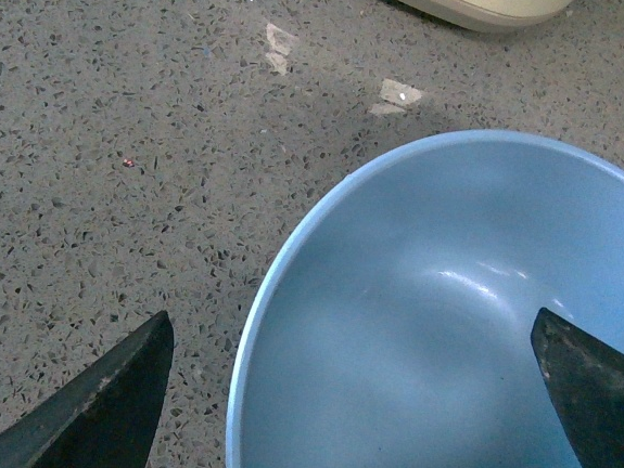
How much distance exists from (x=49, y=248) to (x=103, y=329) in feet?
0.10

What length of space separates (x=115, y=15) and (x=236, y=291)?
0.357ft

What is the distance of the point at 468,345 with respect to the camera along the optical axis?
0.474 ft

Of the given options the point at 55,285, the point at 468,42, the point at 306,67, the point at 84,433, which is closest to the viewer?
the point at 84,433

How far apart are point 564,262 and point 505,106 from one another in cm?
7.8

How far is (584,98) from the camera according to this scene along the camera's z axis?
0.19 metres

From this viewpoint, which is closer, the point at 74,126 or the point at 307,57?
the point at 74,126

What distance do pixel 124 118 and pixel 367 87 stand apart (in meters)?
0.09

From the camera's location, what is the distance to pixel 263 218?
145 millimetres

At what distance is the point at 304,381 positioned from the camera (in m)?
0.13

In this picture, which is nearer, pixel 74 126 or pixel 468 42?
pixel 74 126

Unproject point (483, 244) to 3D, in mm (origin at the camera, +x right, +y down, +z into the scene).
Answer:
(55, 3, 139)

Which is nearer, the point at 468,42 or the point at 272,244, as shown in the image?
the point at 272,244

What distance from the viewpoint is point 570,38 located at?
0.20m

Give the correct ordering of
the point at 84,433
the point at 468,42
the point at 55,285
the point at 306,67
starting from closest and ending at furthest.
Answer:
the point at 84,433 < the point at 55,285 < the point at 306,67 < the point at 468,42

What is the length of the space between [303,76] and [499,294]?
0.11 meters

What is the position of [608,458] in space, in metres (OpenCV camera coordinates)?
(0.054, 0.041, 0.079)

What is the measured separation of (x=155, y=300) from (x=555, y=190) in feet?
0.39

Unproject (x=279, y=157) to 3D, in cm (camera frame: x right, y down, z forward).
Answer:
(-1.1, -2.7, 15.2)

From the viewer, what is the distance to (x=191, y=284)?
0.441 ft

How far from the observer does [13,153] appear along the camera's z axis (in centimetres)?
13.3

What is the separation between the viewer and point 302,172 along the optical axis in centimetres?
15.3

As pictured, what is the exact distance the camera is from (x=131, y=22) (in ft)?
0.51
